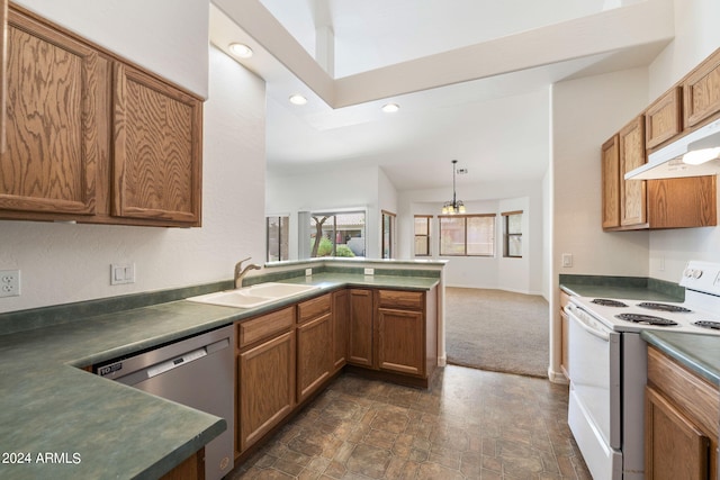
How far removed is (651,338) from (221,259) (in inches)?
99.7

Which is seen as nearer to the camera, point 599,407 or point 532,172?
point 599,407

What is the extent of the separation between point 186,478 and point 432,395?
7.28 ft

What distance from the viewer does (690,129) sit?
1591 mm

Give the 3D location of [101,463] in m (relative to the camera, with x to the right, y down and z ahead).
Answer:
(-0.47, 0.40, 0.53)

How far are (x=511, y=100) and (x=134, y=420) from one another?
4.71 metres

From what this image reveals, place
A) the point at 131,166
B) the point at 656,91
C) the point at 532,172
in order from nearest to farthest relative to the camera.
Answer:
the point at 131,166
the point at 656,91
the point at 532,172

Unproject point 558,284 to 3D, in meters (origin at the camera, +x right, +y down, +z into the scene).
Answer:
(1.83, 0.42, 2.70)

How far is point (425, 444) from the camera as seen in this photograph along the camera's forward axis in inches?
73.5

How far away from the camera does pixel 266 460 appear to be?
1.73 meters

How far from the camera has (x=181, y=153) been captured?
1.61 m

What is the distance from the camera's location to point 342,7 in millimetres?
2686

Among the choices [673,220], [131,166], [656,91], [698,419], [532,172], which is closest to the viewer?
[698,419]

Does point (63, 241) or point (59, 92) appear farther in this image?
point (63, 241)

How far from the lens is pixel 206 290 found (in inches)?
81.8

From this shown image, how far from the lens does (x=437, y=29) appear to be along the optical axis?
2.89 m

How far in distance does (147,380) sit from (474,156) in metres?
5.95

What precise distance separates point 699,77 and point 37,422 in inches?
115

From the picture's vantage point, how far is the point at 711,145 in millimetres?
1188

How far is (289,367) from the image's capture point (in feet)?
6.63

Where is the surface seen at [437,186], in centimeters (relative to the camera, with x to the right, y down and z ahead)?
(198, -138, 748)

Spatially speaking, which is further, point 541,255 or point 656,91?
point 541,255

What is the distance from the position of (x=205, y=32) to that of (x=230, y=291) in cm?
167
